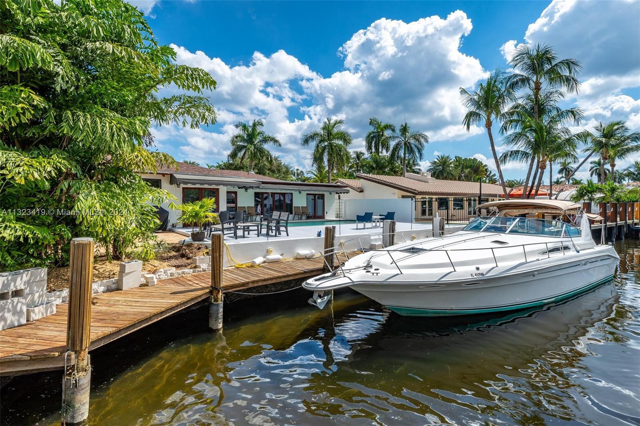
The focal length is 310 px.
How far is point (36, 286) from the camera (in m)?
4.535
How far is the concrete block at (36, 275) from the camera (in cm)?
448.8
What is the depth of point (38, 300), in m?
4.555
